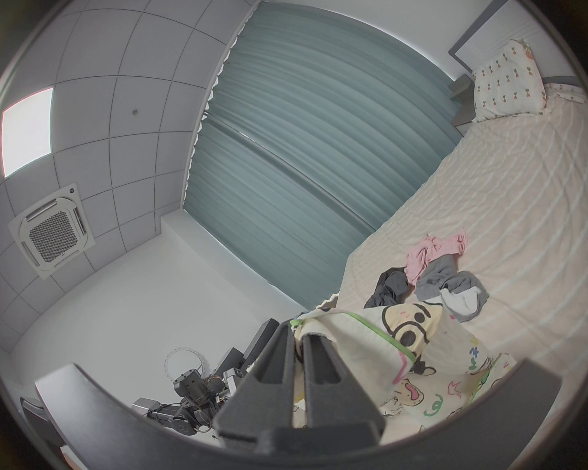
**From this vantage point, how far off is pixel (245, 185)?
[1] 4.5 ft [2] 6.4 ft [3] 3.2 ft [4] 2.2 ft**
[2] 6.4 ft

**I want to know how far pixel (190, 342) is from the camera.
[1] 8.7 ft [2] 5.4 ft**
[2] 5.4 ft

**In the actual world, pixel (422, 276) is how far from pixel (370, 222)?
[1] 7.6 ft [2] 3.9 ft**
[2] 3.9 ft

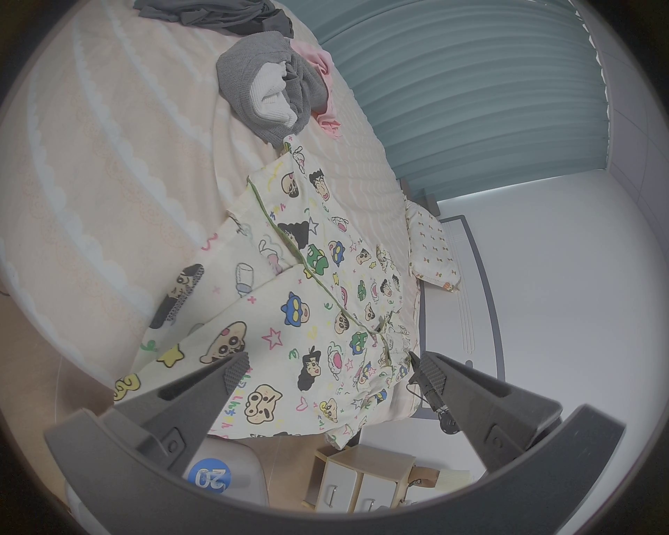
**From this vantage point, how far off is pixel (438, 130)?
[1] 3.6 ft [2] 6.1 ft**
[1] 3.6 ft

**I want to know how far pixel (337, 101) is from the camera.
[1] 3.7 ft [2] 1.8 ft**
[2] 1.8 ft

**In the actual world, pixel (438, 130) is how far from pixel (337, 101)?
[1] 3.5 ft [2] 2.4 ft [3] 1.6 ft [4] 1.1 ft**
[1] 3.5 ft

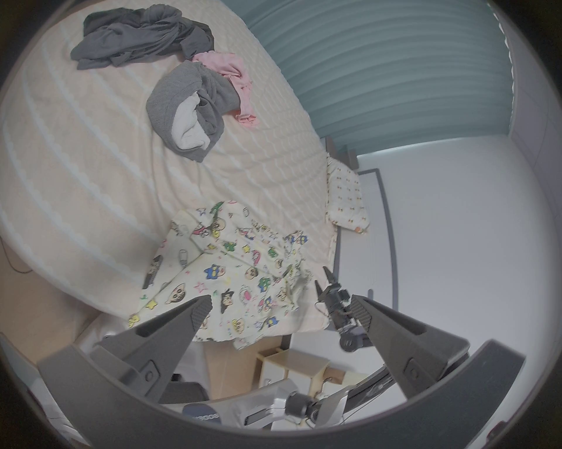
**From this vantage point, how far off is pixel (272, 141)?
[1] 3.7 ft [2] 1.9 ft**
[2] 1.9 ft

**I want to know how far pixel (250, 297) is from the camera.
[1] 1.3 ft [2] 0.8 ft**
[1] 1.3 ft

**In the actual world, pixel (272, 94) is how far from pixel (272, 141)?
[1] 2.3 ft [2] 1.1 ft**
[2] 1.1 ft

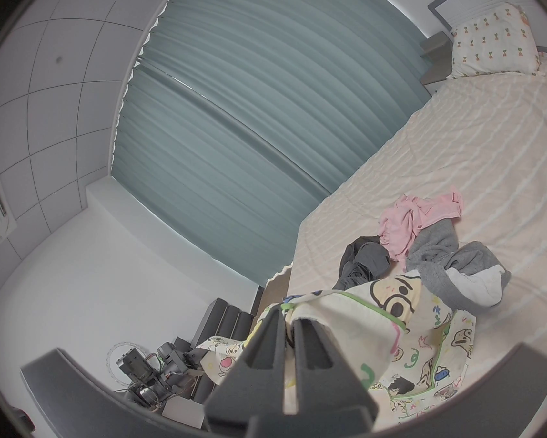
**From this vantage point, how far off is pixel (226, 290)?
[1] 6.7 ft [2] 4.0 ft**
[1] 6.7 ft

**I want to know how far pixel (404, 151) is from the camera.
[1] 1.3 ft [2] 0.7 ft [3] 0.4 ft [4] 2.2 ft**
[4] 2.2 ft

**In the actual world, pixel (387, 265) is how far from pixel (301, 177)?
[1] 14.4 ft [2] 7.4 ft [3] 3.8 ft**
[3] 3.8 ft

